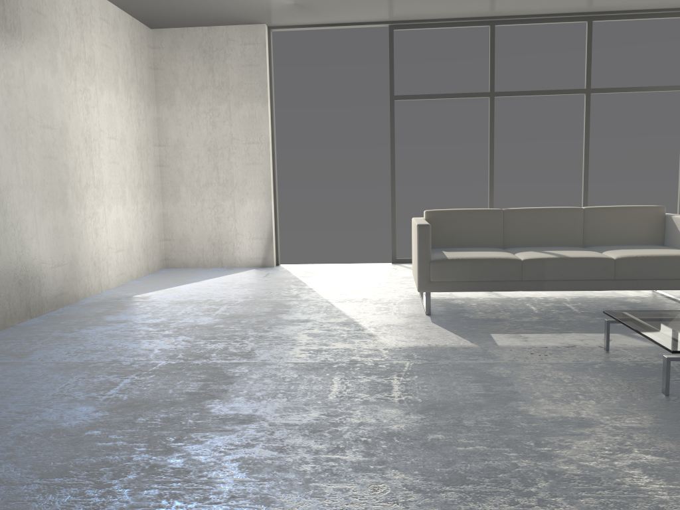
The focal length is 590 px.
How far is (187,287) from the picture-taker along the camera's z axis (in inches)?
202

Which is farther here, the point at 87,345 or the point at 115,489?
the point at 87,345

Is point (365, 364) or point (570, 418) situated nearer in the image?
point (570, 418)

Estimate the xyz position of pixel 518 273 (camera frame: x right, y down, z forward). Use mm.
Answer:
(1132, 116, 3725)

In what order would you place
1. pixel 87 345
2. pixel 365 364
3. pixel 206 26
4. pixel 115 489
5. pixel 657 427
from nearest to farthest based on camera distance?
pixel 115 489, pixel 657 427, pixel 365 364, pixel 87 345, pixel 206 26

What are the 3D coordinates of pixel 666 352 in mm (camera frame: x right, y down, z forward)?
(1602, 478, 2891)

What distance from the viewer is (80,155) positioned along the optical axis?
464 cm

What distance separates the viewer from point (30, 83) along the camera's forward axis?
400 centimetres

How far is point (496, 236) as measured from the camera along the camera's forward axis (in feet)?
14.1

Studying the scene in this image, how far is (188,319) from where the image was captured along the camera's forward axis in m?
3.87

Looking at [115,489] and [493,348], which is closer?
[115,489]

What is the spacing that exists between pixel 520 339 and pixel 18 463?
2.40 meters

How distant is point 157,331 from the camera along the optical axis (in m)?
3.56

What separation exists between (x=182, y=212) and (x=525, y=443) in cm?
505

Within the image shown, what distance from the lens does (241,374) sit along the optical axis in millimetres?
2703

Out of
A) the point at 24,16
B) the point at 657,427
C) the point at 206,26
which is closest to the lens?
the point at 657,427

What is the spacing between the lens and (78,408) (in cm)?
232

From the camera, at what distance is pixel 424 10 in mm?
5647

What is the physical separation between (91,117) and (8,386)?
9.43 ft

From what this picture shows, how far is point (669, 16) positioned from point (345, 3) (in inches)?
128

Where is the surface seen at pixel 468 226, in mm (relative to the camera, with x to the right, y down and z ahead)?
(940, -211, 4308)

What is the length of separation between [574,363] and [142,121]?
472 centimetres

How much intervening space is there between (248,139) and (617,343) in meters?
4.24
